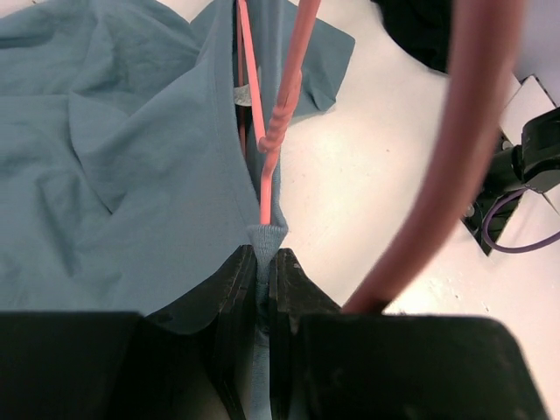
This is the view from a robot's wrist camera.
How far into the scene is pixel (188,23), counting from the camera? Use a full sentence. The distance between the lens and pixel (188,23) is 37.3 cm.
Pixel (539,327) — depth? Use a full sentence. Relative to the camera, pixel (539,327) sits at a depth of 51.8 cm.
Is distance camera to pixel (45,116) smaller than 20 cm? Nope.
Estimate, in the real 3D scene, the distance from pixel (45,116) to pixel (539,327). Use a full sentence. The actual distance between pixel (45,116) and pixel (539,327) is close to 69.0 cm.
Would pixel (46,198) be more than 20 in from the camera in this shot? Nope.
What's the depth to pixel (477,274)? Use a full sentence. In camera coordinates, pixel (477,274) has a depth of 48.9 cm.
